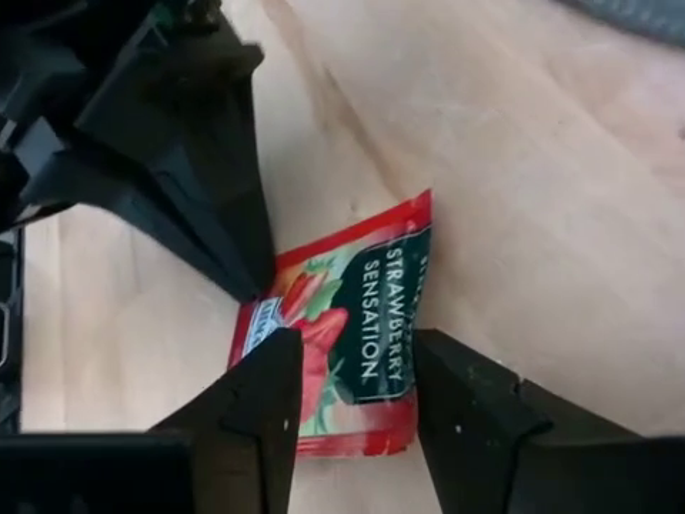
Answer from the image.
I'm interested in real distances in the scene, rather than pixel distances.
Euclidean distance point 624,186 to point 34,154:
15.8 cm
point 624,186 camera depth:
9.6 cm
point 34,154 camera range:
13.6 cm
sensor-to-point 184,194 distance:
14.6 cm
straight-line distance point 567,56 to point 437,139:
3.0 cm
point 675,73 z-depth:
9.6 cm
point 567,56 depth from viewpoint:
9.9 cm
